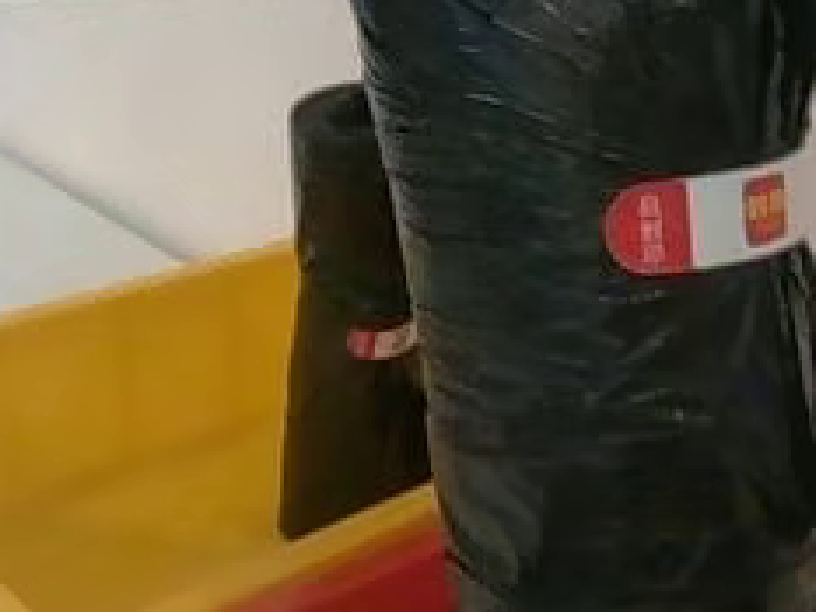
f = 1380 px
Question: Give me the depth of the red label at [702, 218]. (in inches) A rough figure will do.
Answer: 6in from the camera.

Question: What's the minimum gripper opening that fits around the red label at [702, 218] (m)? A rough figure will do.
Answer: Roughly 0.01m.

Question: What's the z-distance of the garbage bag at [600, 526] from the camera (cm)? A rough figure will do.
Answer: Roughly 16cm from the viewpoint.

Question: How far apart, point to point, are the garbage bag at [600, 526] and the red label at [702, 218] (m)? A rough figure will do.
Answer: roughly 0.04m

